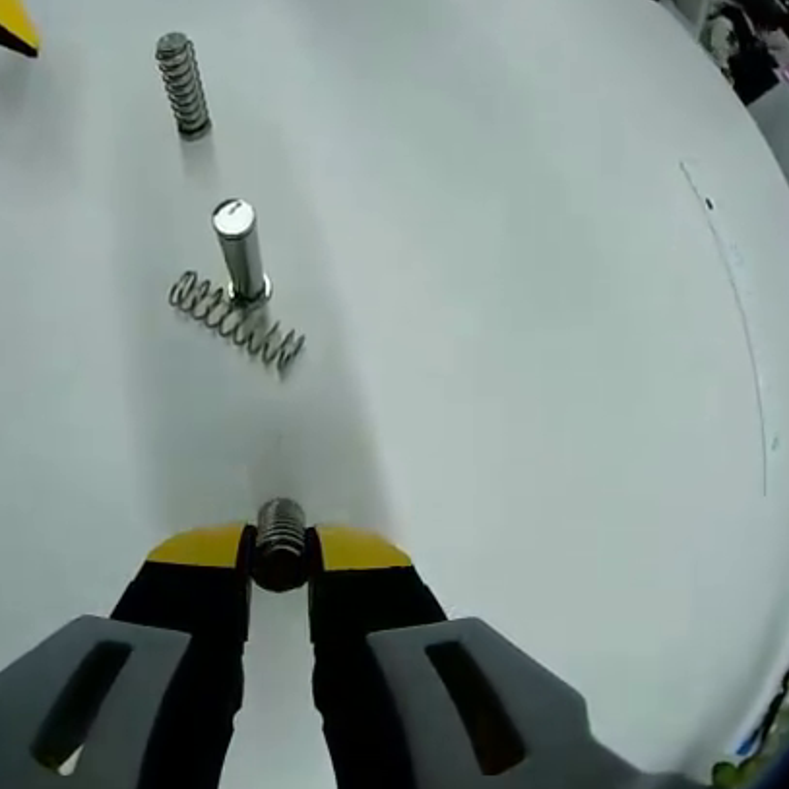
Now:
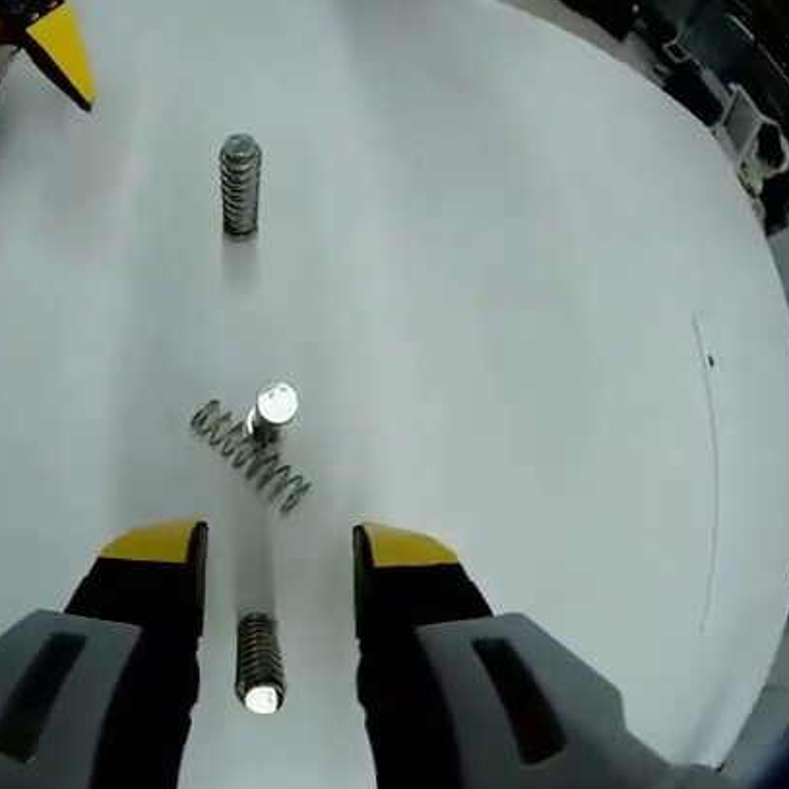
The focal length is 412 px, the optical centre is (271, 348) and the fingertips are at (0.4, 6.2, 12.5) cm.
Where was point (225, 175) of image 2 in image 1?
[166, 77]
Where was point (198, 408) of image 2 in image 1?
[174, 282]
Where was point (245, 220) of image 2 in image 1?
[195, 114]
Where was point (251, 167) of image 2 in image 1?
[186, 59]
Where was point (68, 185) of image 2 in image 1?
[32, 141]
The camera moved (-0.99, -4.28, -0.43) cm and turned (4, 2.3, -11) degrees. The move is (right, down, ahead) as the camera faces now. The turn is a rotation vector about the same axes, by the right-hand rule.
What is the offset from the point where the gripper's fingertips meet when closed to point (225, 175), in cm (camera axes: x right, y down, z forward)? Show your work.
Same point in image 1: (166, 77)
Lens distortion: too large to triangulate
Depth by eye ≈ 14.8 cm
Right of the camera ≈ -1.8 cm
Down from the camera ≈ -6.7 cm
From the fingertips = (right, down, depth) - fingertips = (-1.8, -6.7, 14.8) - (0.4, 6.2, 12.5) = (-2.2, -12.9, 2.3) cm
Is that point where the fingertips would close? no
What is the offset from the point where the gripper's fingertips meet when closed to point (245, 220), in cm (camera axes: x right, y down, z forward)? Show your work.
Same point in image 1: (195, 114)
Lens distortion: too large to triangulate
Depth by eye ≈ 17.5 cm
Right of the camera ≈ -1.2 cm
Down from the camera ≈ -5.7 cm
From the fingertips = (right, down, depth) - fingertips = (-1.2, -5.7, 17.5) - (0.4, 6.2, 12.5) = (-1.6, -11.9, 5.0) cm
Is that point where the fingertips would close? no
